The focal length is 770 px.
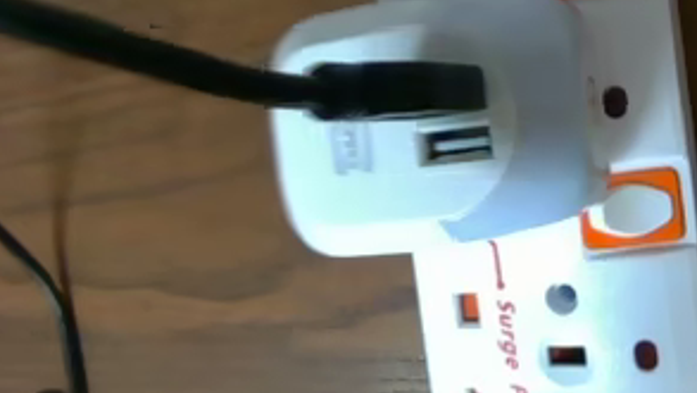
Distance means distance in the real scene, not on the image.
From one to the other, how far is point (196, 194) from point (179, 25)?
0.171 ft

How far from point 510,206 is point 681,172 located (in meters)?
0.045

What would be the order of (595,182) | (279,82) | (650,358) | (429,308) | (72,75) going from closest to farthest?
(279,82), (595,182), (650,358), (429,308), (72,75)

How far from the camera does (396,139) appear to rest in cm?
14.4

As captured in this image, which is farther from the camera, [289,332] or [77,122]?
[77,122]

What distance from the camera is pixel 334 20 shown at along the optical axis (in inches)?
6.01

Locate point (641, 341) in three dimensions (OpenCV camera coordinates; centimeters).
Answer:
(6.2, 3.1, 15.8)

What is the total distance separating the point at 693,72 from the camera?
165 millimetres

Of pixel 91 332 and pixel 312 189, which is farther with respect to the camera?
pixel 91 332

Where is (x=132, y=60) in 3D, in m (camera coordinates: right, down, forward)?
(-0.024, -0.015, 0.088)

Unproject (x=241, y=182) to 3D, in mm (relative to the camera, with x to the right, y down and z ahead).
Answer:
(-31, -5, 238)

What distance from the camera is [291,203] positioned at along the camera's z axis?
0.163 m

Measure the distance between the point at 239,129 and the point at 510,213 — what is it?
0.118 meters

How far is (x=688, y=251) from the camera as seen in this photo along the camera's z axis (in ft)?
0.512

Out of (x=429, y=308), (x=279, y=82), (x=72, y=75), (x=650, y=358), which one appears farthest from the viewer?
(x=72, y=75)

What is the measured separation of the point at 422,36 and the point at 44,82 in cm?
18.2

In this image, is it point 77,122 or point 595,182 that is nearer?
point 595,182

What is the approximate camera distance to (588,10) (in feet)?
0.504

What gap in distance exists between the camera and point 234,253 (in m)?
0.243

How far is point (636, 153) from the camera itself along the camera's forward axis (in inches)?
6.09

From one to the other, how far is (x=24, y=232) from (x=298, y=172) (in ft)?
0.556

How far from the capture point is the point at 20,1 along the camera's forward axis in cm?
8.3

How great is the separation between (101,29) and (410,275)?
0.138m
